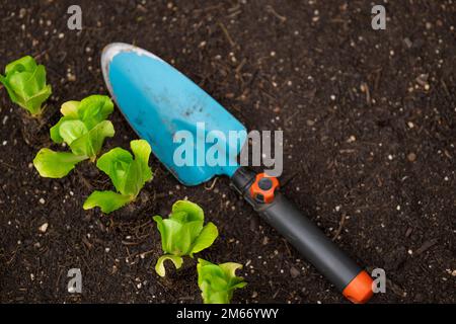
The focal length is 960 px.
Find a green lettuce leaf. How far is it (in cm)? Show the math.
Location: (185, 230)
Endpoints: (153, 219), (217, 236)
Size in pixels = sqrt((217 - 153)**2 + (236 - 219)**2) = 66 px
Physical size ~ 6.0 cm
Depth = focal length * physical size / size in pixels = 960 * 6.0 / 66 = 87.3 cm
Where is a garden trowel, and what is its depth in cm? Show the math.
Location: (193, 126)
Endpoints: (103, 51), (369, 298)
Size in pixels = sqrt((369 - 103)**2 + (298 - 51)**2) = 363 px
Physical size ~ 36.3 cm
Depth = focal length * physical size / size in pixels = 960 * 36.3 / 363 = 96.0 cm
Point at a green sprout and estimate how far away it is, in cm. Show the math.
Location: (77, 136)
Endpoints: (43, 176), (108, 97)
Size in pixels = sqrt((108 - 43)**2 + (176 - 97)**2) = 102 px
Physical size ~ 9.5 cm
Depth = focal length * physical size / size in pixels = 960 * 9.5 / 102 = 89.4 cm
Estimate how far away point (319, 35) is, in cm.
102.2
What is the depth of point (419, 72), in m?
1.010
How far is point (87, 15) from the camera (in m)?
1.043
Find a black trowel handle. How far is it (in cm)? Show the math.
Location: (303, 234)
Endpoints: (237, 170), (369, 298)
Size in pixels = sqrt((369 - 237)**2 + (298 - 170)**2) = 184 px
Physical size ~ 17.3 cm
Depth = focal length * physical size / size in pixels = 960 * 17.3 / 184 = 90.3 cm
